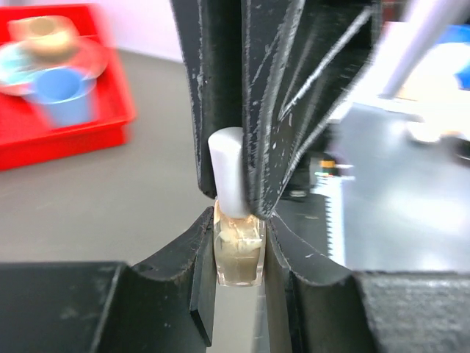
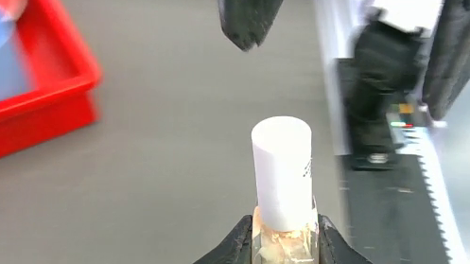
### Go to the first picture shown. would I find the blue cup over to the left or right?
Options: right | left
left

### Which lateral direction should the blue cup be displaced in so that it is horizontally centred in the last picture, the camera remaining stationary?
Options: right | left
right

